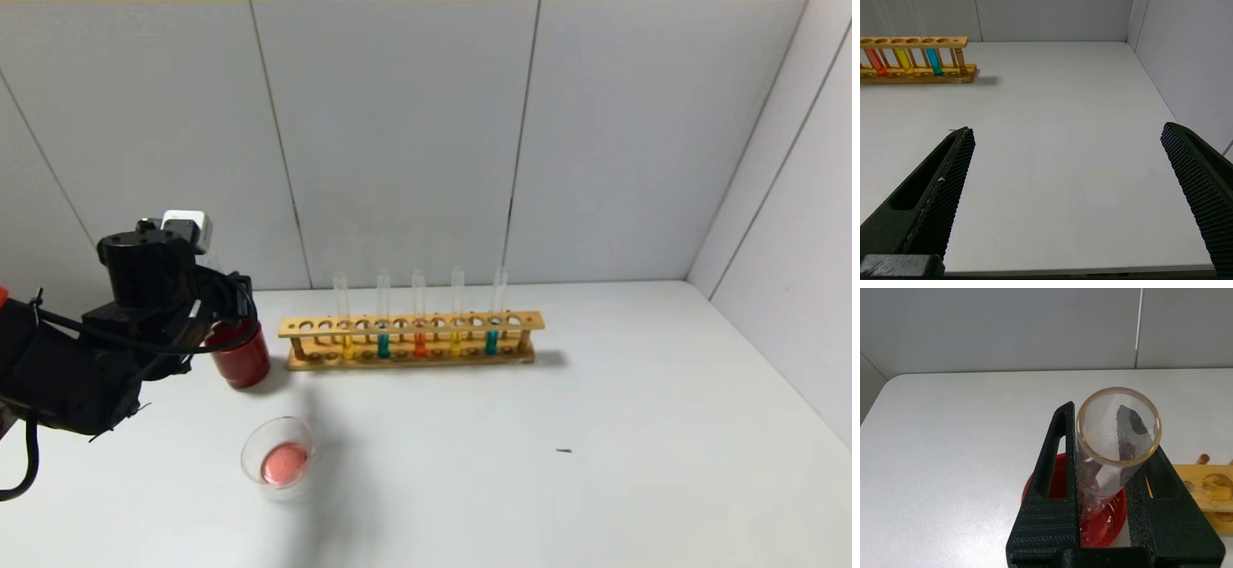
What distance separates point (1194,482) from the camera?
Answer:
approx. 20.5 cm
What distance separates point (1082,306) from the camera?
Answer:
approx. 31.8 cm
What distance separates point (871,404) from the camera?
Answer:
approx. 59.7 cm
What distance separates point (1006,528) from the camera?
Answer:
approx. 30.8 cm
What distance separates point (1135,292) from the camera?
Answer:
approx. 29.2 cm
What distance separates point (1034,465) from the camera?
Answer:
approx. 34.2 cm
If I'm looking through this camera, how far away is point (1097,336)?
Answer:
approx. 35.1 cm
